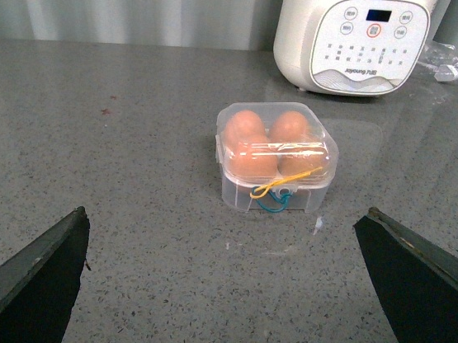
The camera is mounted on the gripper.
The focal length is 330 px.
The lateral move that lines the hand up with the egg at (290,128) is 0.084m to the right.
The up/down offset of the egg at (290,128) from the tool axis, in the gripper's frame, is 0.070m down.
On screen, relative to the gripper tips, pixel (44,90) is higher.
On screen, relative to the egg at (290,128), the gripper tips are lower.
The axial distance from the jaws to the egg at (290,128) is 0.206m.
